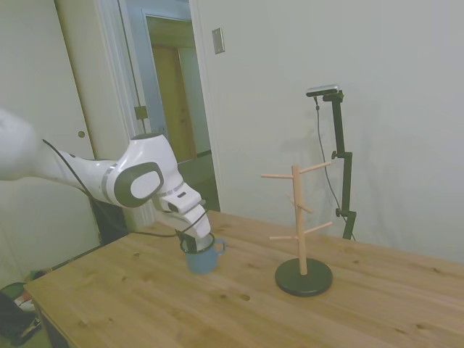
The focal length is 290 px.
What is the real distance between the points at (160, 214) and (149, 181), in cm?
19.2
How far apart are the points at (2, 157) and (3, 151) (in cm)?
0.8
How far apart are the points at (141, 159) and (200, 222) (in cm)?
19.3
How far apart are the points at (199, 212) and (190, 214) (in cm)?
2.1
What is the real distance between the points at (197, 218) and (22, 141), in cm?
35.7
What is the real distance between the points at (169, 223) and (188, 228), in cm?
9.1
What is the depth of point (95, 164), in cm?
62.8
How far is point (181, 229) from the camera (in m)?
0.71
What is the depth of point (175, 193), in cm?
65.9
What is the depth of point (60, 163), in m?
0.56
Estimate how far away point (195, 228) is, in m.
0.65
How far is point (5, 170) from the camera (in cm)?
41.3
